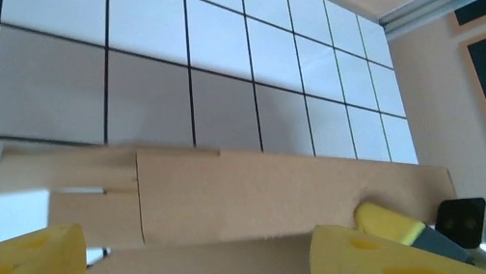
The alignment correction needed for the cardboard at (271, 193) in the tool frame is 4.4 cm to the right and 7.3 cm down.
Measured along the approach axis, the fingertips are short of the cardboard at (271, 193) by 10.6 cm.
